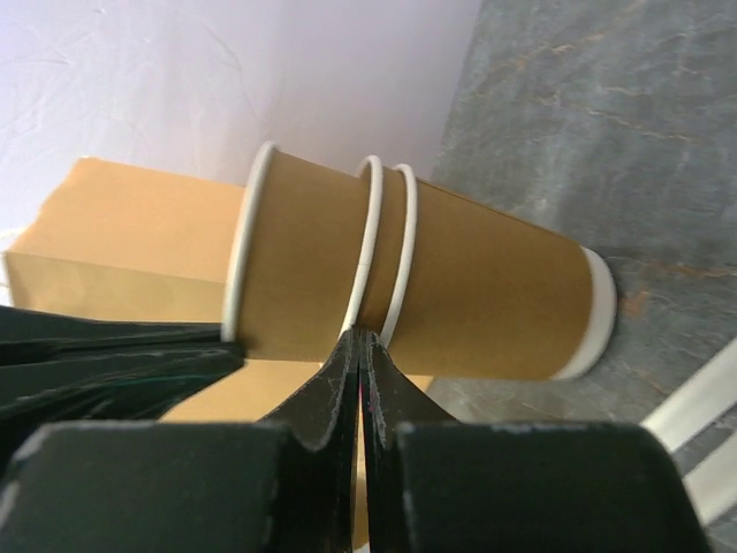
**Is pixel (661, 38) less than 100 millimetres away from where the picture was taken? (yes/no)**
no

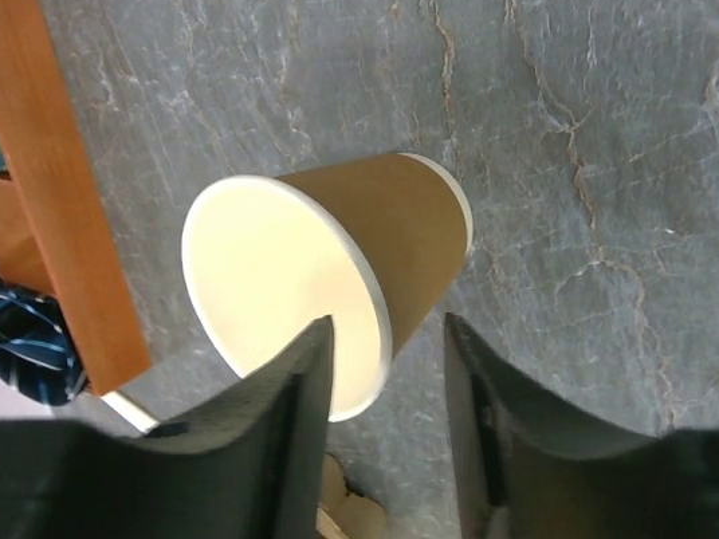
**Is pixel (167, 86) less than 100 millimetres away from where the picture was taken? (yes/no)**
no

